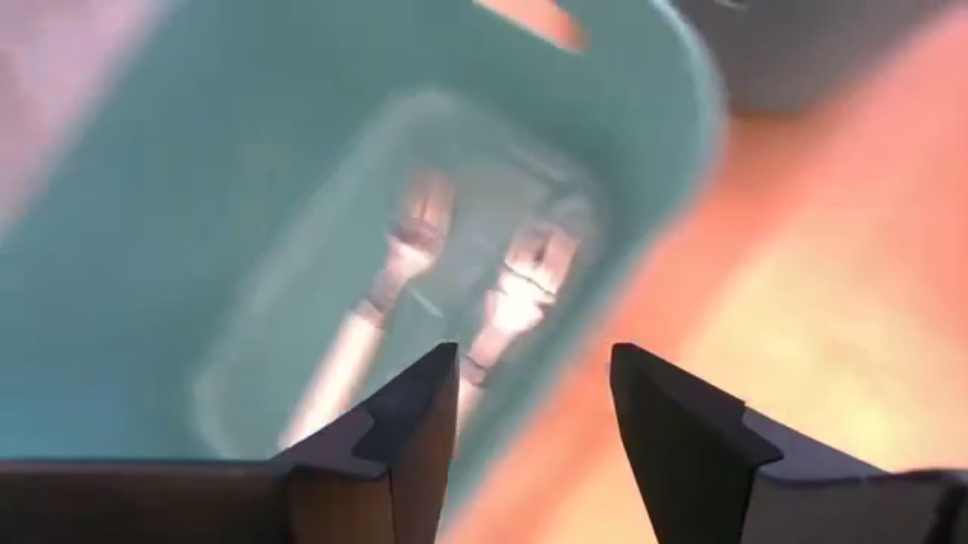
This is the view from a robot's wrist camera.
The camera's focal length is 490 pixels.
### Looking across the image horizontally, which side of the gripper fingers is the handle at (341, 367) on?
left

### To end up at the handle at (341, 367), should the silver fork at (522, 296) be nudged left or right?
left

